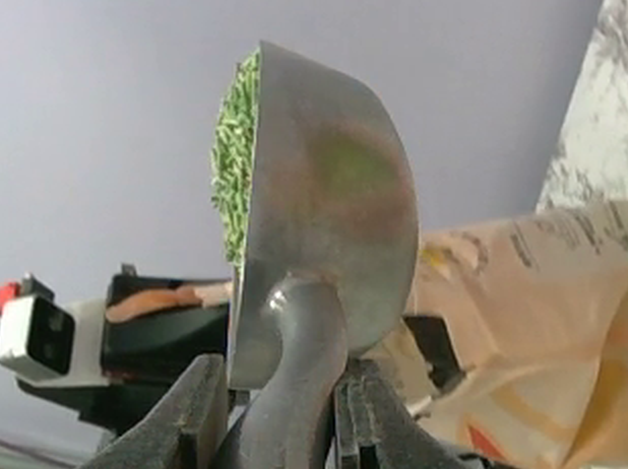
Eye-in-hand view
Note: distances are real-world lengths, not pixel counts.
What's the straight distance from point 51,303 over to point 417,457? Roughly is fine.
That's roughly 422 mm.
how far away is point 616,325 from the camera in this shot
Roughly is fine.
Estimated at 348 mm.
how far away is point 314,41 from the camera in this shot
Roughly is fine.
797 mm or so.
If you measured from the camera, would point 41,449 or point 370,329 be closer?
Going with point 370,329.
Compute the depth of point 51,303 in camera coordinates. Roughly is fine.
479 mm.
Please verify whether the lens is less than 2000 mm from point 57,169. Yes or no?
yes
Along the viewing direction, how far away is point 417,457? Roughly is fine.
About 93 mm.
